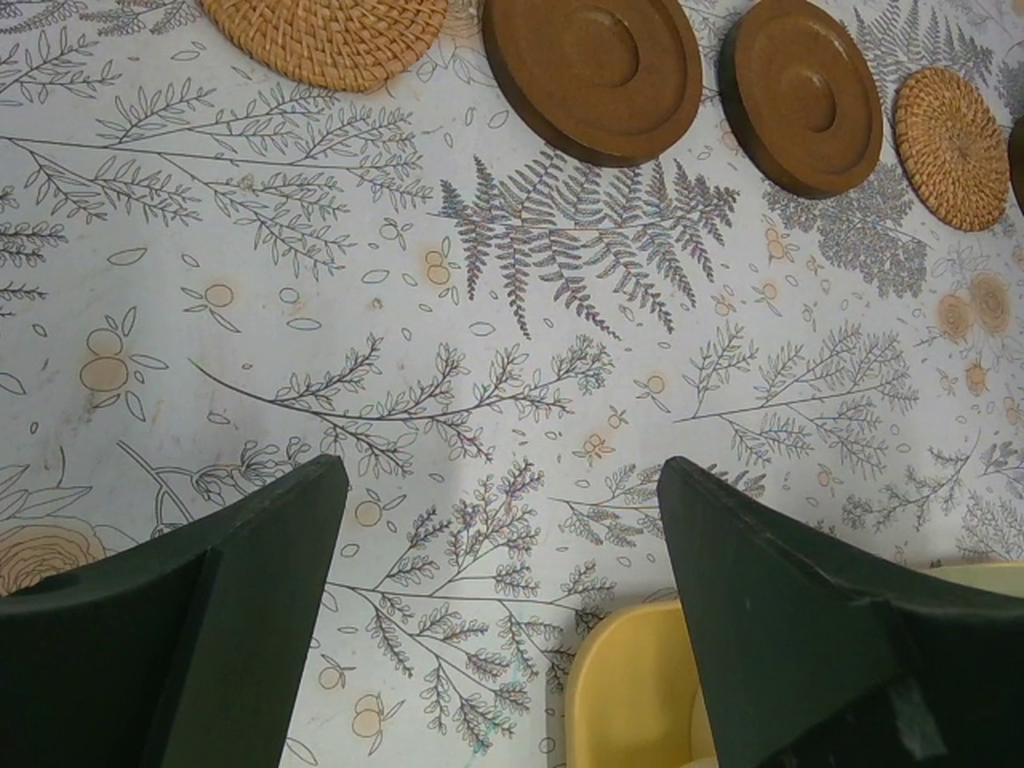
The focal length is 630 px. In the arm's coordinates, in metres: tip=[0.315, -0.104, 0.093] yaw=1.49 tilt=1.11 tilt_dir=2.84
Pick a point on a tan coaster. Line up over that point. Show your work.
Tan coaster: at (951, 143)
Going straight down, the gripper lands at: (410, 483)
Error right in the picture ≈ 0.331 m
Error up in the picture ≈ 0.215 m
Picture right, in the arm's axes = (cos(yaw), sin(yaw)) = (cos(1.49), sin(1.49)) = (0.081, 0.997)
Picture up, in the arm's axes = (-sin(yaw), cos(yaw)) = (-0.997, 0.081)
Move = error right * picture right + error up * picture up = 0.331 * (0.081, 0.997) + 0.215 * (-0.997, 0.081) = (-0.188, 0.347) m
Goal = tip + move = (0.315, -0.104) + (-0.188, 0.347) = (0.127, 0.243) m
Length of the move = sqrt((-0.188)^2 + 0.347^2) = 0.395 m
Lined up to begin with (within 0.02 m)? 0.395 >= 0.02, so no
